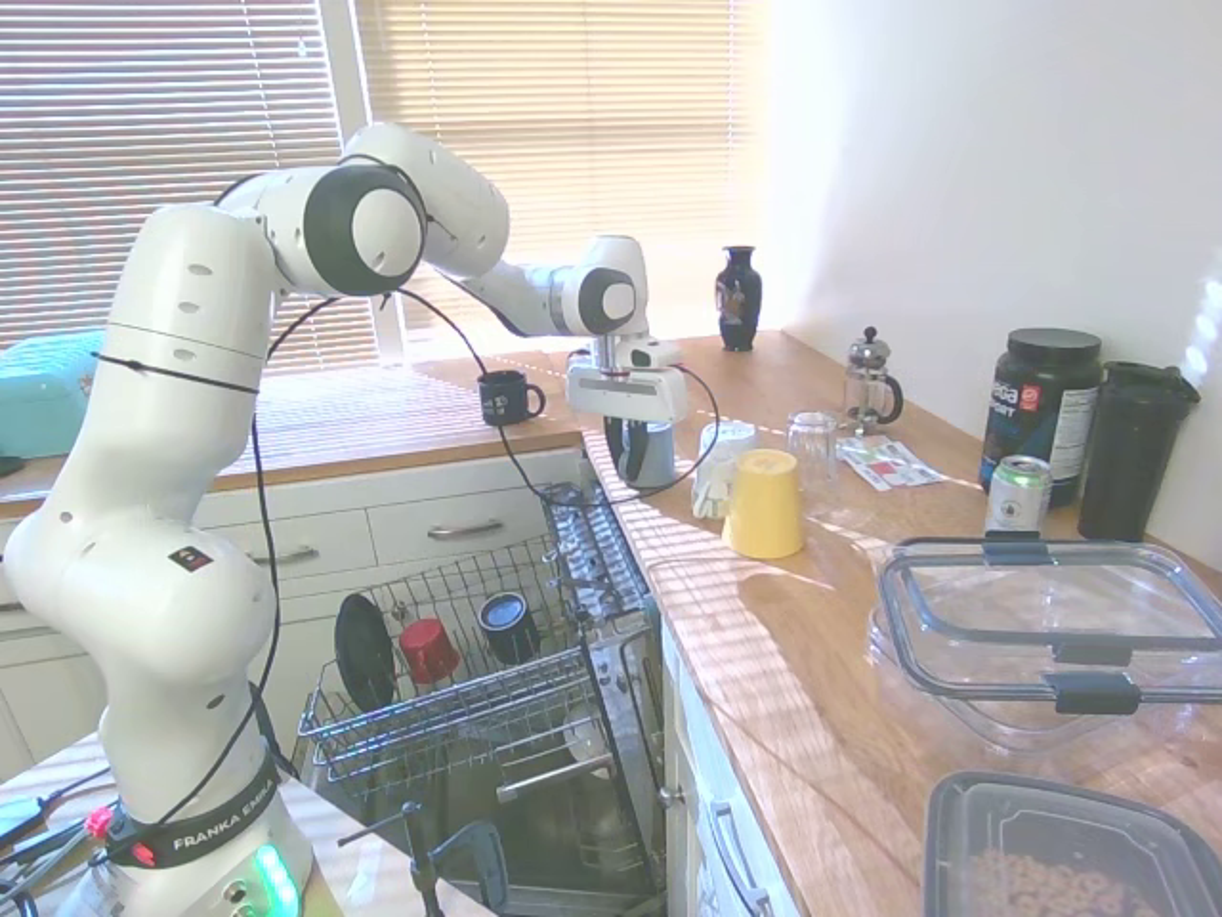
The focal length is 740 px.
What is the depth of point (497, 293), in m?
0.951
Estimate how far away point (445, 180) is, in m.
0.699
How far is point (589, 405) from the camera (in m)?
1.115
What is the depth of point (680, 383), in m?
1.032
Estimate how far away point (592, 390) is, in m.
1.102
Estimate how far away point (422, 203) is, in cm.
68.7
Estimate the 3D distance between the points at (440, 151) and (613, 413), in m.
0.476
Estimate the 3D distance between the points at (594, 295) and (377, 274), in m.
0.372
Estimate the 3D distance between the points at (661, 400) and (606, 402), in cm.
10.2
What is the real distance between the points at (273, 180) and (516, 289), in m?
0.397
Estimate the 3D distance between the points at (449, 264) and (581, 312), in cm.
21.0
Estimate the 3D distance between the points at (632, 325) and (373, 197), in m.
0.493
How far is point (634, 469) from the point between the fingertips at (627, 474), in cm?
1.7
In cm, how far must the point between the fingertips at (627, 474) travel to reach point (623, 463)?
2.0
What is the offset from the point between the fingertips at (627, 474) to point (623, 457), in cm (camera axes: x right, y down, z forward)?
-0.6, -2.6, -0.9
